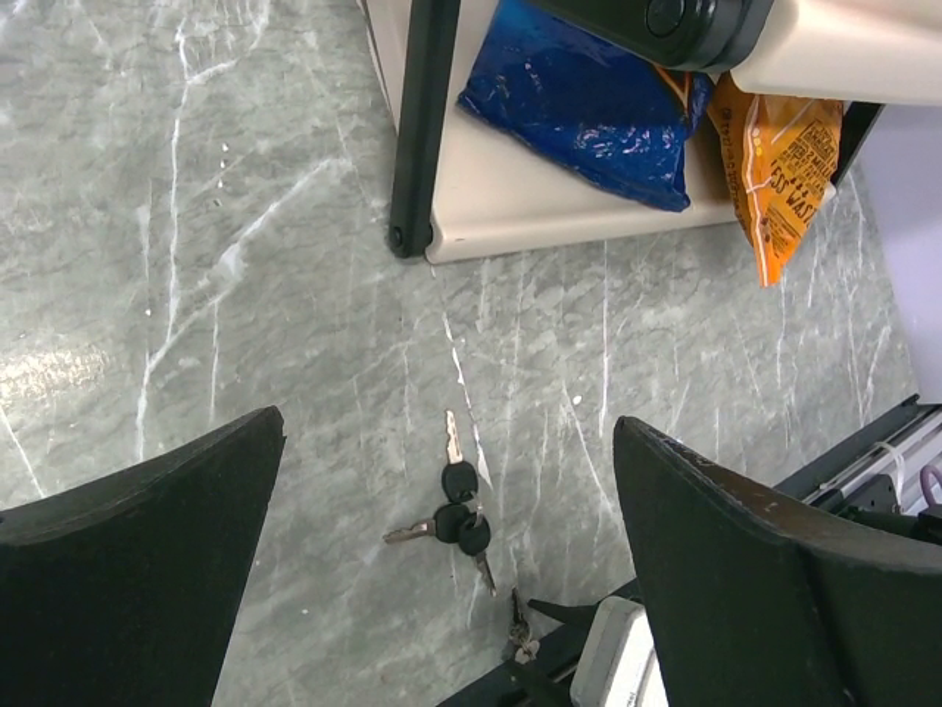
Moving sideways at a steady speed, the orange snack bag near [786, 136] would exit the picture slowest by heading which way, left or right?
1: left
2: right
1

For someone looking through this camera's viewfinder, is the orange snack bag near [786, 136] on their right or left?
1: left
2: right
2

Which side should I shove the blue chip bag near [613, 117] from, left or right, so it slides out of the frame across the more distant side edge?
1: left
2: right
2

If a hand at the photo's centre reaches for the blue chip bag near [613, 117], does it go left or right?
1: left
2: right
2

